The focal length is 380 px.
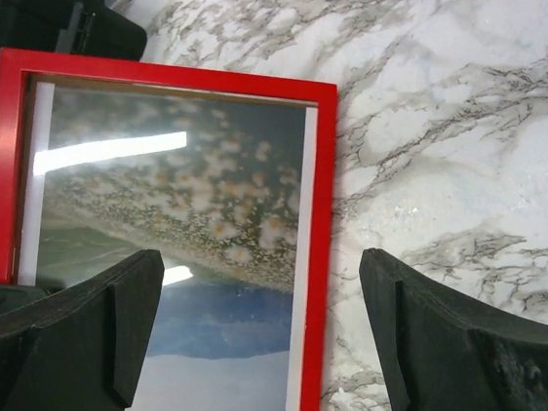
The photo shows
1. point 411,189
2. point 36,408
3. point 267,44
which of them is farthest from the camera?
point 267,44

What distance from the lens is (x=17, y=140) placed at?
1.200 feet

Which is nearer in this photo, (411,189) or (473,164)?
(473,164)

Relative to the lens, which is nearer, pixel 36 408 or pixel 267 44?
pixel 36 408

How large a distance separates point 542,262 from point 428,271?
0.299 feet

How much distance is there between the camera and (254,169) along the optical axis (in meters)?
0.414

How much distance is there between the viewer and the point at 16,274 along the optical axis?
374 mm

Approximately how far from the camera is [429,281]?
10.6 cm

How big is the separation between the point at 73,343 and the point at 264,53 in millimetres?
465

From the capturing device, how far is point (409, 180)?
0.375 metres

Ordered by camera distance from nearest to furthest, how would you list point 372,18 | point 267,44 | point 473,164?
point 473,164 < point 372,18 < point 267,44

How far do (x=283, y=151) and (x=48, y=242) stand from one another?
0.257 metres

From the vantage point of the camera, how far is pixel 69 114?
1.275 ft

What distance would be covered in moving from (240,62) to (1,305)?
0.387 meters

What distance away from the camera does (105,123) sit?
0.397 metres

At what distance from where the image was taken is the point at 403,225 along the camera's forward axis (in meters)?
0.376

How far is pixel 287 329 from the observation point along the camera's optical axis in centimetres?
41.2

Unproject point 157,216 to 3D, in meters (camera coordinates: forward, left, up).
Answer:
(0.402, 0.122, -0.012)

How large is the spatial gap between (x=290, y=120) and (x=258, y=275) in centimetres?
17.1

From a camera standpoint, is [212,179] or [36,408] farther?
[212,179]

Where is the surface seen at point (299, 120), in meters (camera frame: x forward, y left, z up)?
(0.417, -0.028, 0.093)

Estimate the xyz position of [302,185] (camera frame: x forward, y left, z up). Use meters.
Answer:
(0.415, -0.031, 0.022)

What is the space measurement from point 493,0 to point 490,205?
0.605ft
